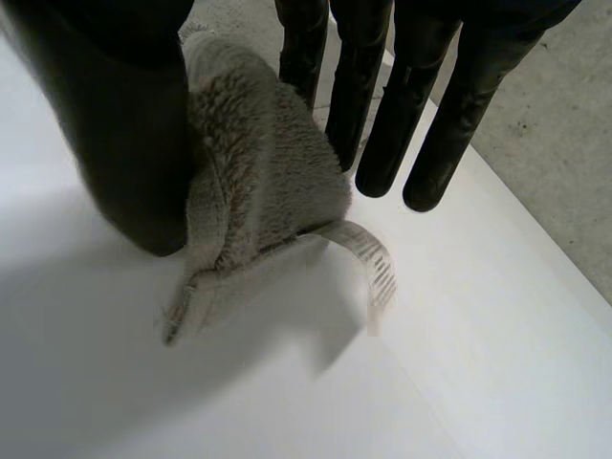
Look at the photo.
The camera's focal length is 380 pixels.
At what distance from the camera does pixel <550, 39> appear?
555 mm.

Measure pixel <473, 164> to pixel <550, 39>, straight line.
214 mm.

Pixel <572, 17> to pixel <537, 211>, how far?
285 mm.

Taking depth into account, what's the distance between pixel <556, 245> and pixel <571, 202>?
71 mm.

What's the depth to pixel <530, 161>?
600 mm.

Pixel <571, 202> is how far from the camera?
578 mm.

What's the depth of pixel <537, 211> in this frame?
607 mm.

